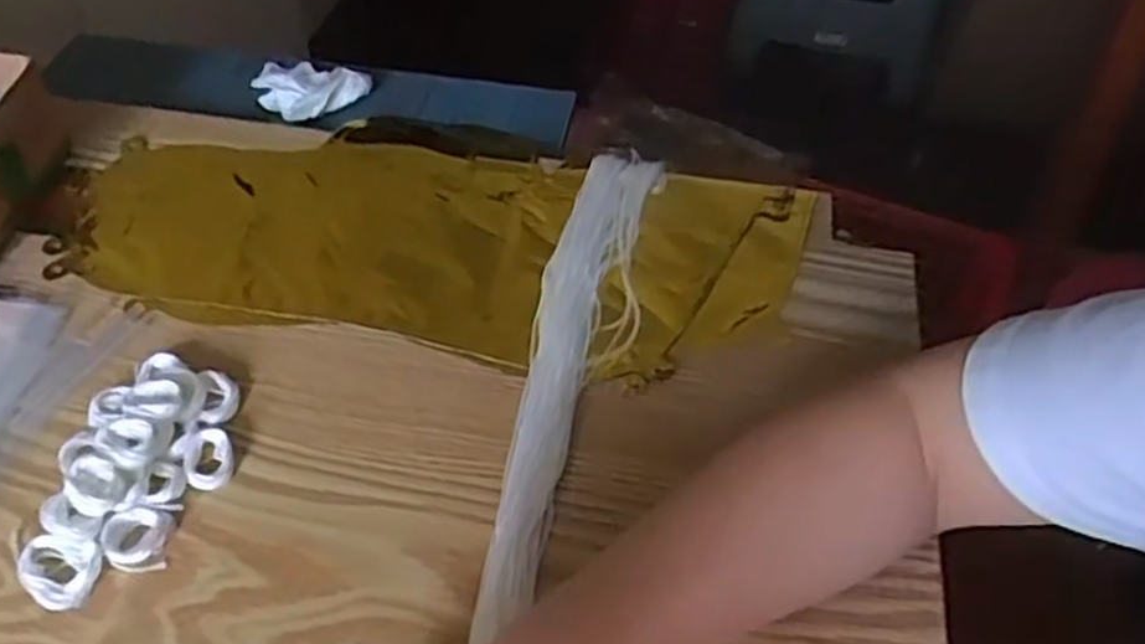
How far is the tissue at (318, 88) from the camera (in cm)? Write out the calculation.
Opposite edges: (250, 86), (372, 86)
Physical size ≈ 8.6 cm
Apparent size = 372 - 250 = 122 px
Focal length ≈ 940 px
Depth = focal length * physical size / apparent size = 940 * 8.6 / 122 = 66.3 cm
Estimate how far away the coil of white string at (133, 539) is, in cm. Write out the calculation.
Opposite edges: (100, 531), (174, 531)
Physical size ≈ 3.3 cm
Apparent size = 174 - 100 = 74 px
Depth = focal length * physical size / apparent size = 940 * 3.3 / 74 = 41.9 cm
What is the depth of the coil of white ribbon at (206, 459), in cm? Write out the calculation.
Opposite edges: (202, 428), (202, 491)
Physical size ≈ 3.0 cm
Apparent size = 491 - 428 = 63 px
Depth = focal length * physical size / apparent size = 940 * 3.0 / 63 = 44.8 cm
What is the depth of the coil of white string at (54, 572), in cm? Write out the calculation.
Opposite edges: (16, 569), (102, 569)
Physical size ≈ 3.7 cm
Apparent size = 102 - 16 = 86 px
Depth = focal length * physical size / apparent size = 940 * 3.7 / 86 = 40.4 cm
